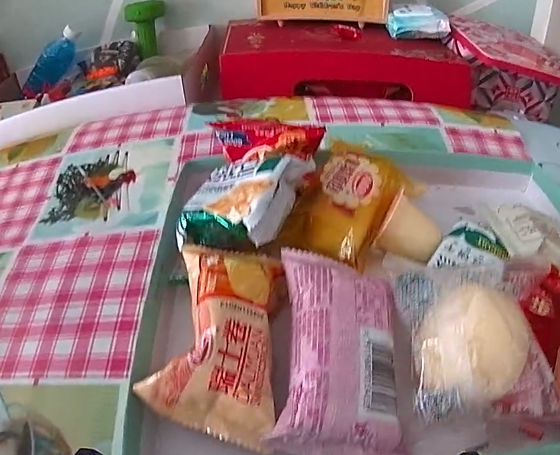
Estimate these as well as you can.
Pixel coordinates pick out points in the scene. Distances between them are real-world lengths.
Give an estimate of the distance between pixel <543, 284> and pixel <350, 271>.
4.9 in
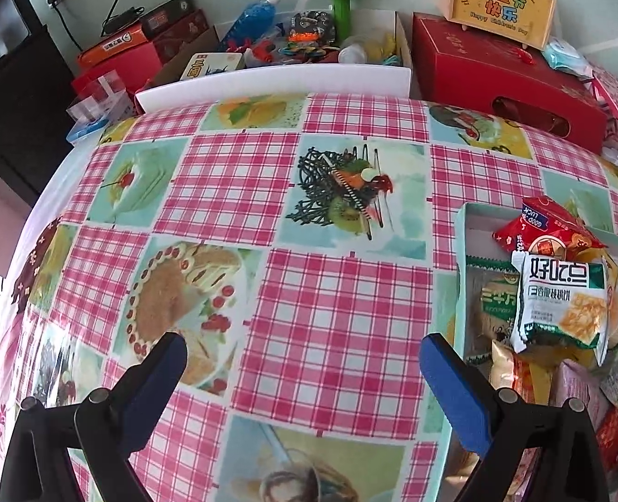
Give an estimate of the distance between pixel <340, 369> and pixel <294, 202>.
5.5 in
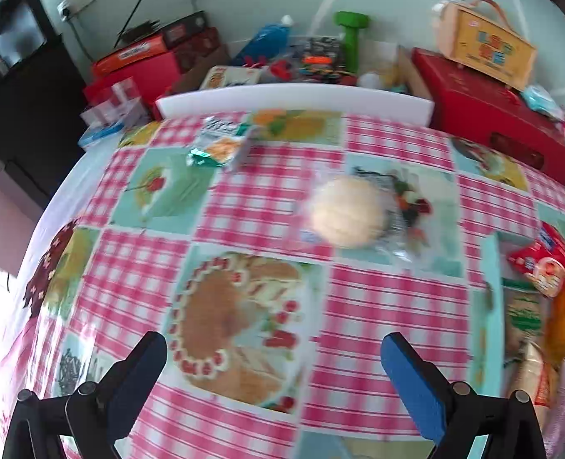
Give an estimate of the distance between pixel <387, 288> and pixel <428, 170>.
5.4 in
